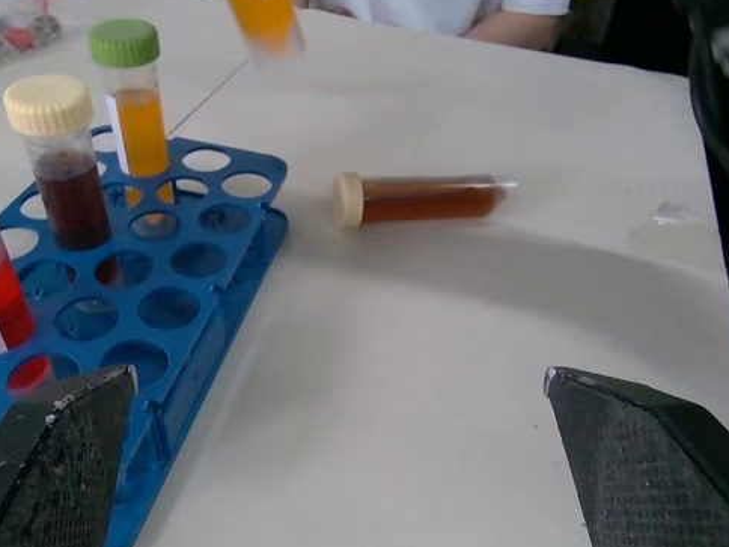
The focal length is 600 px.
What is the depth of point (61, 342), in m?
0.25
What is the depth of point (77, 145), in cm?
25.6
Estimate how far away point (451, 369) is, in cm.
30.6
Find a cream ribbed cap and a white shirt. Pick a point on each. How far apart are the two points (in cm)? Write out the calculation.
Cream ribbed cap: pixel (48, 106), depth ≈ 24.0 cm
White shirt: pixel (437, 5), depth ≈ 79.2 cm
Gap in the image plane ≈ 46.4 cm
Depth gap = 79.2 - 24.0 = 55.2 cm
Total distance = √(gap in the image plane² + depth gap²) = √(46.4² + 55.2²) = 72.1 cm
